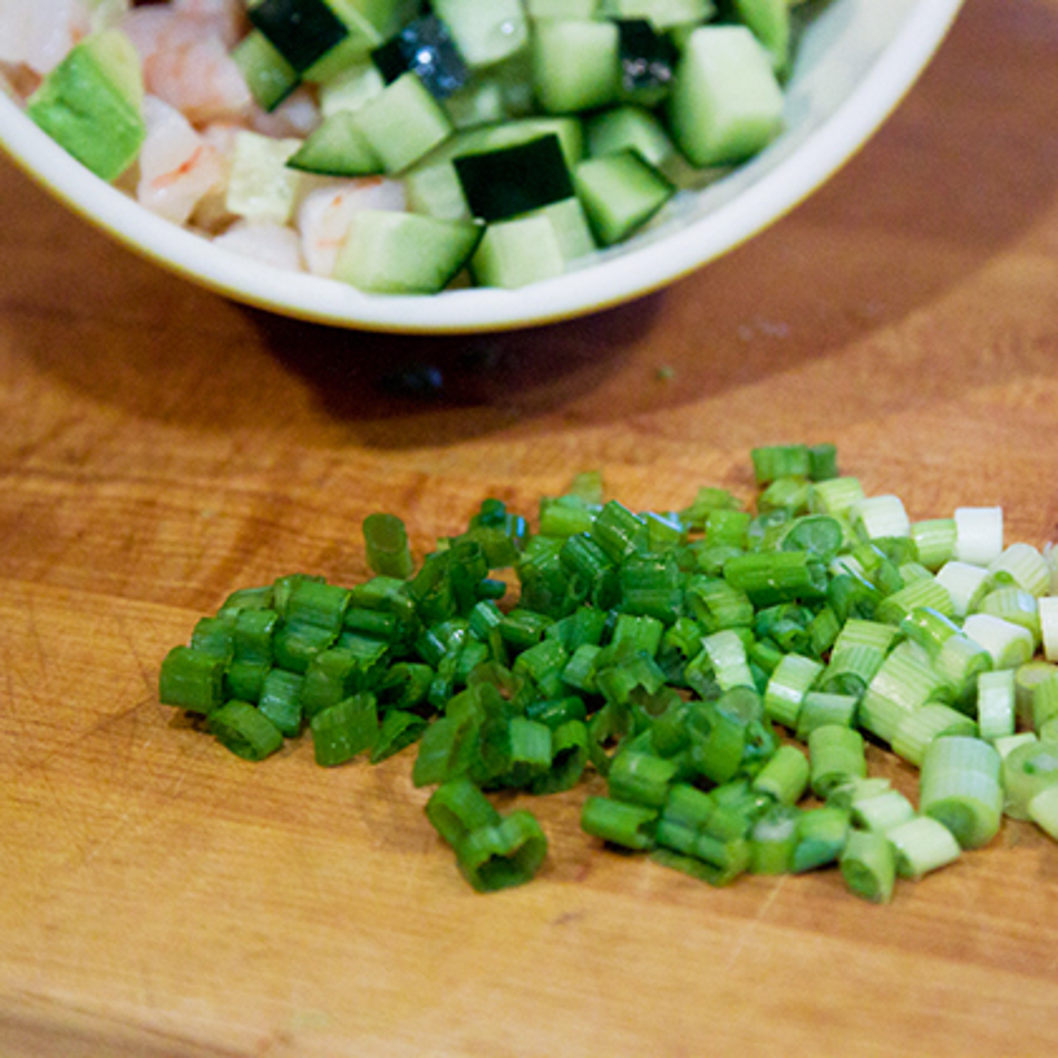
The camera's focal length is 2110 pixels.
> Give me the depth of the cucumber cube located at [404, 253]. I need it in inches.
It's roughly 13.9 in from the lens.
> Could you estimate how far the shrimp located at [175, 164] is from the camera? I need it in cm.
About 35.9 cm.
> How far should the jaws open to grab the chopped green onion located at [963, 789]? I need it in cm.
Maybe 1.2 cm.
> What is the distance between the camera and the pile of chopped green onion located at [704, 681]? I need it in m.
0.325 m.
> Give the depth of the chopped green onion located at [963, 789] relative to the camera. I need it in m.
It's roughly 0.306 m from the lens.
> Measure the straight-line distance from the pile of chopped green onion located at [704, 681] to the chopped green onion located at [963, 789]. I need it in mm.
That's roughly 44 mm.
